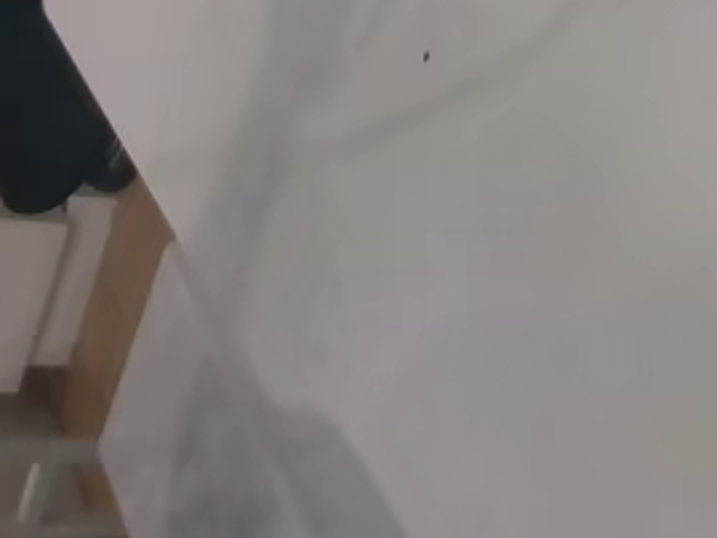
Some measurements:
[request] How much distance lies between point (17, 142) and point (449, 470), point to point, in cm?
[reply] 178.8
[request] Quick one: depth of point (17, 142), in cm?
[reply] 220.9
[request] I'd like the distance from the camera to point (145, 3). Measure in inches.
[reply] 29.7
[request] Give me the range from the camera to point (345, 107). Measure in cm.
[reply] 57.7
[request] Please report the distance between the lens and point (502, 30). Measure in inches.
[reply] 19.3
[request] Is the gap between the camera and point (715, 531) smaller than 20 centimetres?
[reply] No
